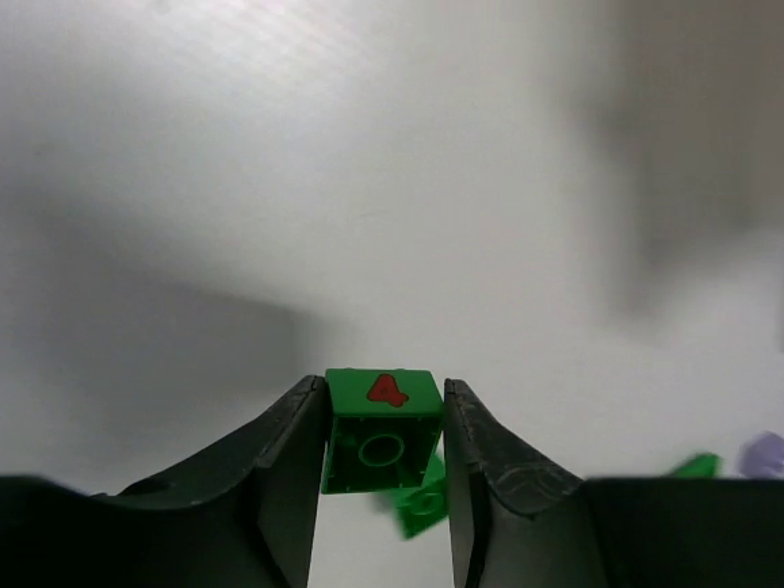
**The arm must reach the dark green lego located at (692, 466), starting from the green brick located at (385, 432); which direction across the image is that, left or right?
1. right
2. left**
1

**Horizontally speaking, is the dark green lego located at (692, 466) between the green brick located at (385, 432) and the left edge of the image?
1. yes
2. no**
2

